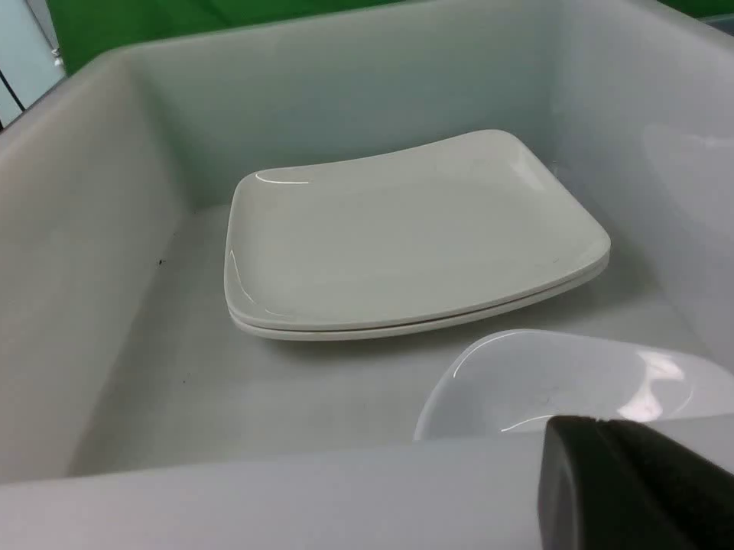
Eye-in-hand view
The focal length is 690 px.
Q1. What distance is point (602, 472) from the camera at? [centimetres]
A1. approximately 9.6 centimetres

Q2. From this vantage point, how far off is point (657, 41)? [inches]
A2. approximately 16.0 inches

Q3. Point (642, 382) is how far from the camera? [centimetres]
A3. approximately 30.4 centimetres

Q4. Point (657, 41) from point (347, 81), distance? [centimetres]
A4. approximately 24.1 centimetres

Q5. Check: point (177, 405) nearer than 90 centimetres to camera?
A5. yes

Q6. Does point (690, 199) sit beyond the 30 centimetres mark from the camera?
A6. yes

